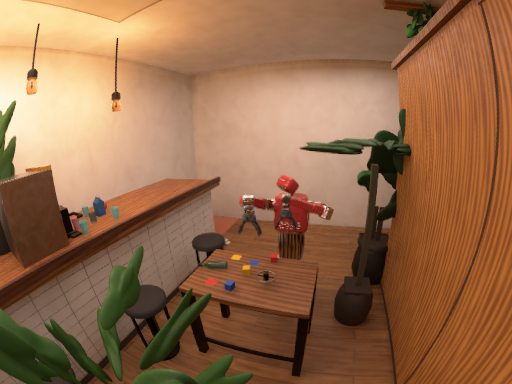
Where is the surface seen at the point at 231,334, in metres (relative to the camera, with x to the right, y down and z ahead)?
(-0.235, 1.366, 1.918)

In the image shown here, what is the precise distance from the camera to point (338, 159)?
392.1 centimetres

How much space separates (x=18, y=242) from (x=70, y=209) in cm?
143.2

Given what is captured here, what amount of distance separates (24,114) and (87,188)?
126.1 centimetres

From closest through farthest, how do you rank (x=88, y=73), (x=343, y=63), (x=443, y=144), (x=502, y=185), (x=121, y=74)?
(x=502, y=185) < (x=443, y=144) < (x=88, y=73) < (x=121, y=74) < (x=343, y=63)

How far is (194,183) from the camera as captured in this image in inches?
124.01

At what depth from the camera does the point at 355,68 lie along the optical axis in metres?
3.376

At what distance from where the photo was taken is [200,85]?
435.6 cm

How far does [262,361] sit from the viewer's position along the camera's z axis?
62.95 inches

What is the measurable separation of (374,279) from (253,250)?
1.864 m

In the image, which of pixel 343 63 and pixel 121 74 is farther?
pixel 343 63

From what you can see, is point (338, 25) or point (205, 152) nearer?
point (338, 25)

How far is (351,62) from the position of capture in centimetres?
336.6

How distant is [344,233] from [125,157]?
383.7cm

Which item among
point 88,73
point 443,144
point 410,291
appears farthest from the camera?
point 88,73

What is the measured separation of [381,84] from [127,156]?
4.315 meters

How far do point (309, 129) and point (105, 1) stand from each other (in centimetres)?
358.6

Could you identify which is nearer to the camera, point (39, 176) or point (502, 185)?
point (502, 185)

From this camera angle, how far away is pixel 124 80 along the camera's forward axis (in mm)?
2769

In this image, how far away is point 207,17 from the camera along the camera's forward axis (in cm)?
191.4

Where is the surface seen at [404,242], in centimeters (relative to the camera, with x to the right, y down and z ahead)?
(134.5, 45.7, 176.1)

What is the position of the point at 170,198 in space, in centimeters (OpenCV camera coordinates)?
(-88.8, 6.7, 228.8)

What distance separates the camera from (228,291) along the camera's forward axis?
56.71 inches
